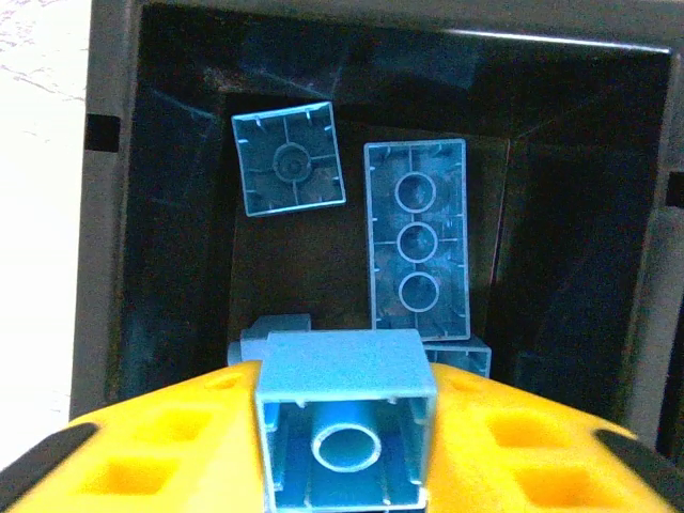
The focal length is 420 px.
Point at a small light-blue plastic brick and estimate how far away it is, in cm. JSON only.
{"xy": [345, 398], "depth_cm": 7.2}
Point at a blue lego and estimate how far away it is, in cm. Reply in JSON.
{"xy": [414, 176], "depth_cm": 13.7}
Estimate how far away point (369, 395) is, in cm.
7.2
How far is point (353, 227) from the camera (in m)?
0.156
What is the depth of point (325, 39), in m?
0.088
